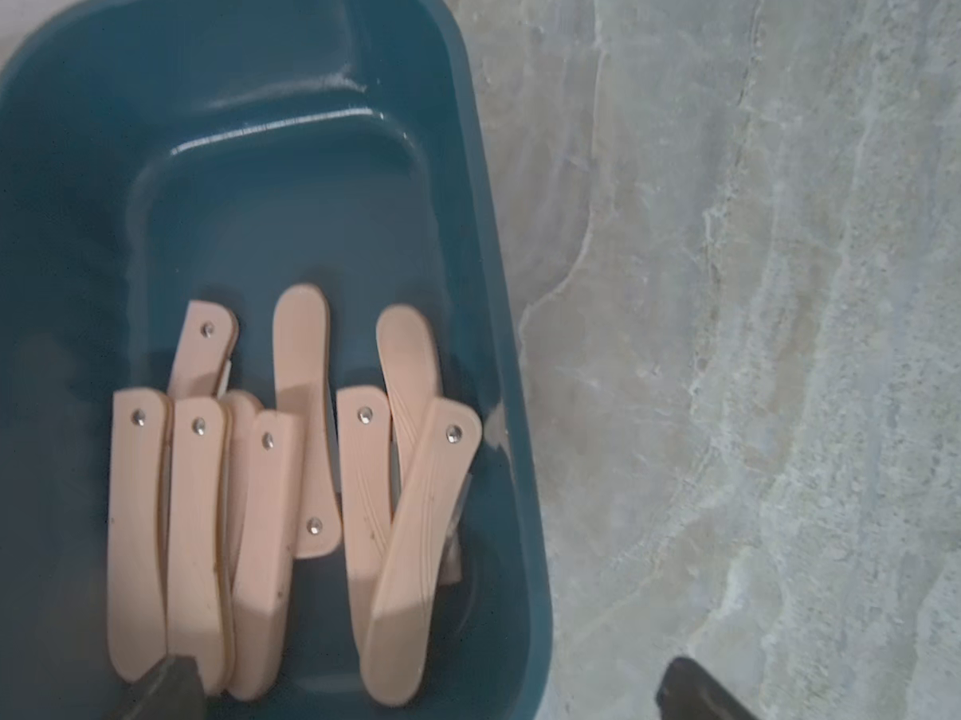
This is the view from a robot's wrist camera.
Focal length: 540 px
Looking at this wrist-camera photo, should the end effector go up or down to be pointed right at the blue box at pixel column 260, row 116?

up

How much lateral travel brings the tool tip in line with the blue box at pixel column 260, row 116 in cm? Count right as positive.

-7.2

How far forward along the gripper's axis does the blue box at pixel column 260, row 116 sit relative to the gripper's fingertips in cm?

18.7

